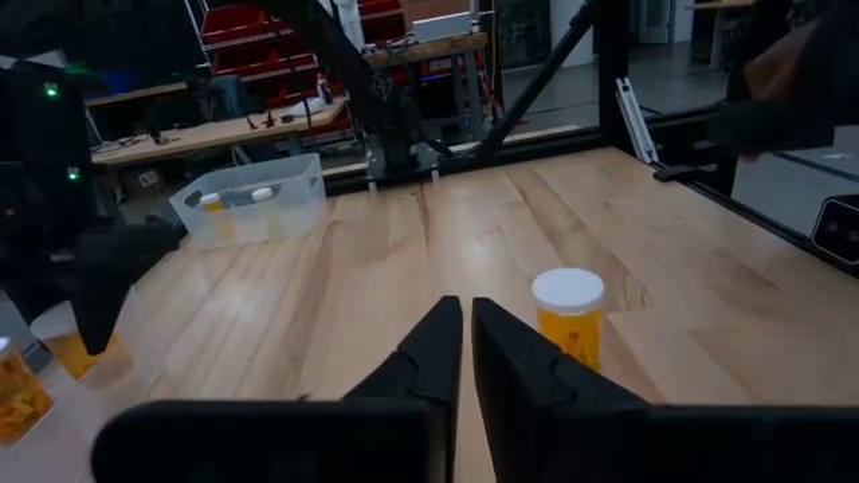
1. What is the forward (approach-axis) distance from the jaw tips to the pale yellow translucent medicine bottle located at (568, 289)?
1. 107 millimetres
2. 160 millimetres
2. 160 millimetres
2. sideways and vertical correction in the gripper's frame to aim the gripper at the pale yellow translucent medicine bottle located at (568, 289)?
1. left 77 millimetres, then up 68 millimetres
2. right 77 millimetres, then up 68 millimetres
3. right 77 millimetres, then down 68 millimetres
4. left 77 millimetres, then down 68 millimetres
3. right 77 millimetres, then down 68 millimetres
